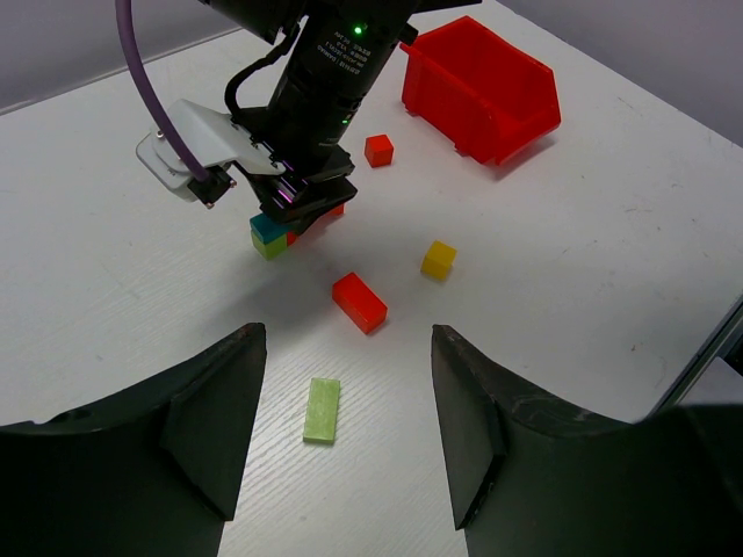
Would a robot that believes the yellow cube at <438, 259> is further left than the lime green bar at <322, 410> in this view be mistaken?
Yes.
If this image were shown on a transparent display and viewed from its front, is the lime green bar at <322, 410> to the left or right of the yellow cube at <438, 259>?
Left.
